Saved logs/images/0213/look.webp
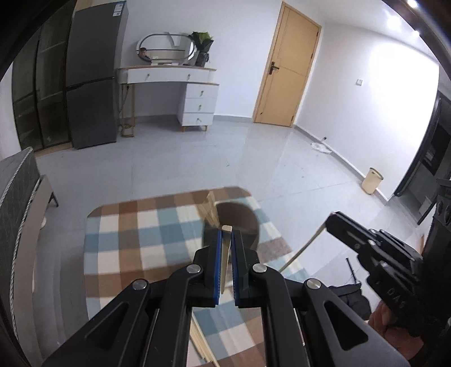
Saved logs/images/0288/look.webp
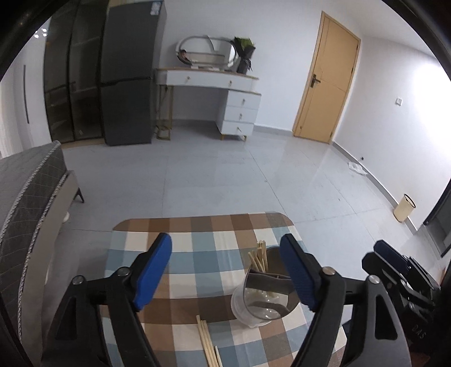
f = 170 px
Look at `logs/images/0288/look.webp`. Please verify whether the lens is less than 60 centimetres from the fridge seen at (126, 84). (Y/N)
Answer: N
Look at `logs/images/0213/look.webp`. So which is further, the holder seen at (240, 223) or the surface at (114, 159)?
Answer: the surface at (114, 159)
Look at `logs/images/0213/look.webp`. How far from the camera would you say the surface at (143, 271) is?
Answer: 35.6 centimetres
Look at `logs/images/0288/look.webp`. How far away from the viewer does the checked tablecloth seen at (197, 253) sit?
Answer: 43.3 centimetres
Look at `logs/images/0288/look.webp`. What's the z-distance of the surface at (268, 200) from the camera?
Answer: 119.3 centimetres
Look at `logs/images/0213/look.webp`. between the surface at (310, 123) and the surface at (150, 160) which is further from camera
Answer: the surface at (310, 123)
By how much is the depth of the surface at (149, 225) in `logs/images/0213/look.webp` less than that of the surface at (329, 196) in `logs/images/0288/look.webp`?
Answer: 90.1 centimetres
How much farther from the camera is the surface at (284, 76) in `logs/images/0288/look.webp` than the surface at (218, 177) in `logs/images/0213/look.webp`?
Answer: 46.9 centimetres
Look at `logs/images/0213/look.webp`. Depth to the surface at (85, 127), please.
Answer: 113.5 centimetres
